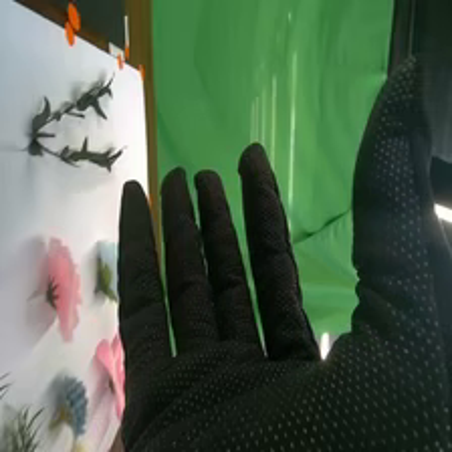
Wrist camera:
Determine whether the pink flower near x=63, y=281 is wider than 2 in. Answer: No.
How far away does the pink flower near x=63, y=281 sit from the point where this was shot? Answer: Somewhere near 7.7 in.
